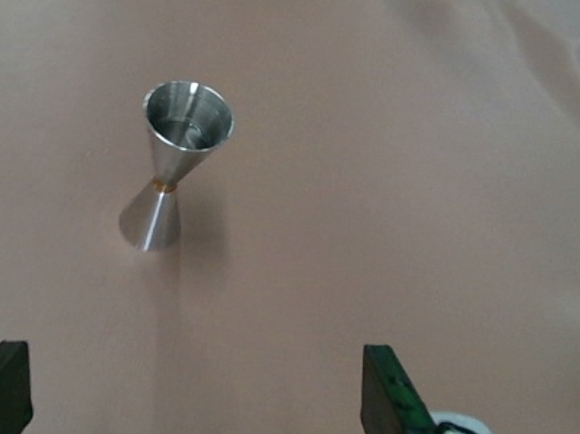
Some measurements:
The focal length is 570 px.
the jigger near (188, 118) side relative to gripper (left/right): left
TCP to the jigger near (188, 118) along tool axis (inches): 7.4
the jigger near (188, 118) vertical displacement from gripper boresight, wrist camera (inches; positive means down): -2.3
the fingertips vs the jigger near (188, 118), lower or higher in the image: lower
